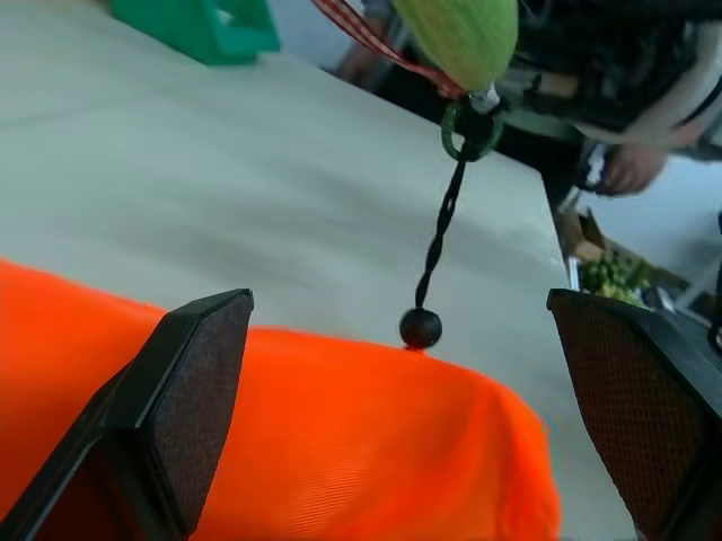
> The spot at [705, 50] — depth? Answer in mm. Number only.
154
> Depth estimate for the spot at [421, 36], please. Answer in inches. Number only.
4.3
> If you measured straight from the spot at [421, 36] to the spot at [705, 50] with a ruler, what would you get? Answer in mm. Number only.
117
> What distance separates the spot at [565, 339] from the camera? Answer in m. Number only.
0.096
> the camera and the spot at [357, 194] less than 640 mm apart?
Yes.
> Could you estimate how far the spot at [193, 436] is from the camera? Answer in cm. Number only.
7.0
